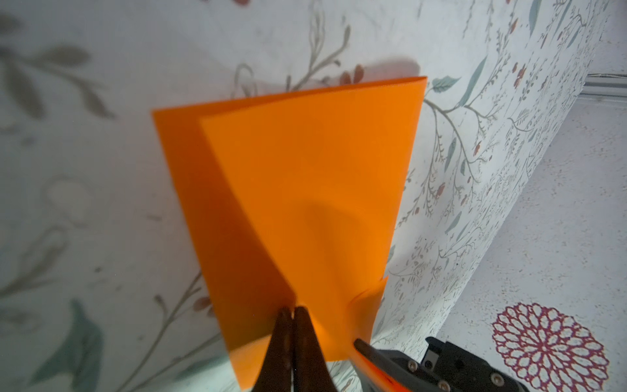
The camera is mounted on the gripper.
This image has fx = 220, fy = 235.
1. in gripper frame, up/down to the orange paper at pixel <288, 168>?
7cm up
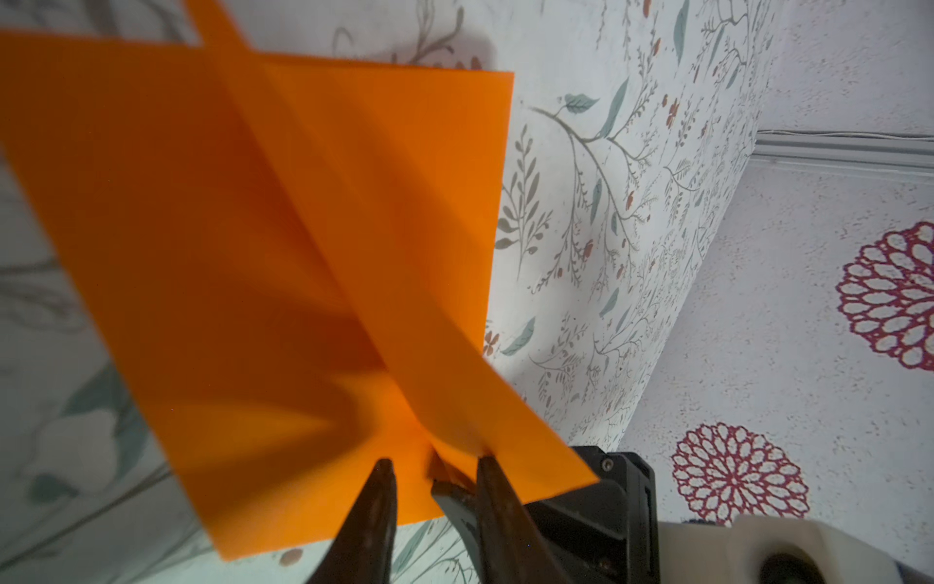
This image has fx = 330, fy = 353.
2. in gripper frame, up/down to the orange paper at pixel <254, 228>?
7cm up
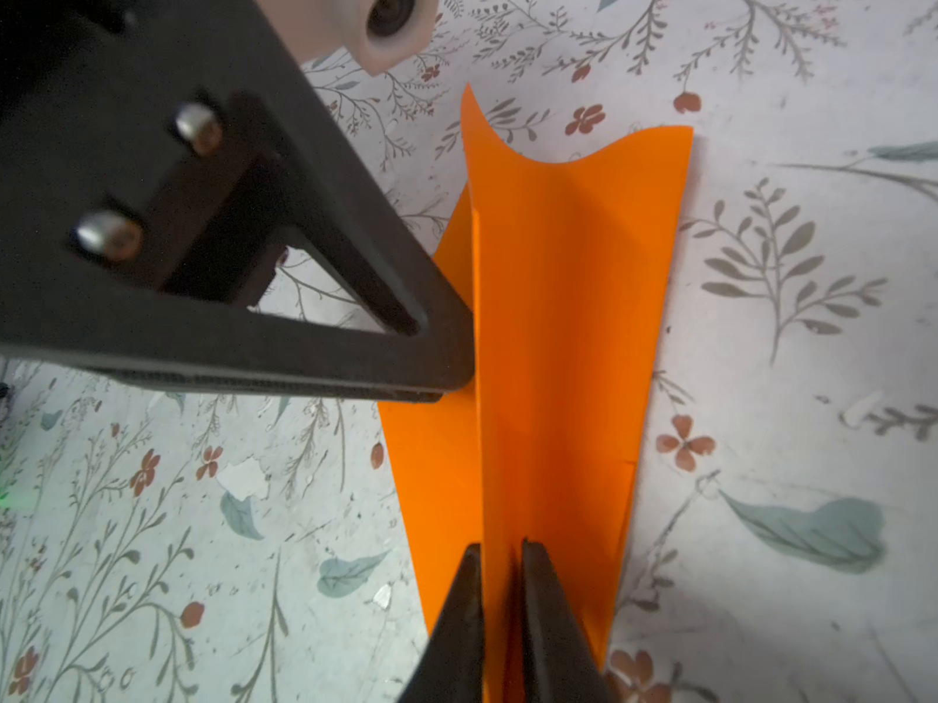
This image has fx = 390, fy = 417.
3. in gripper frame, up/down to the orange paper at pixel <617, 194>?
7cm up
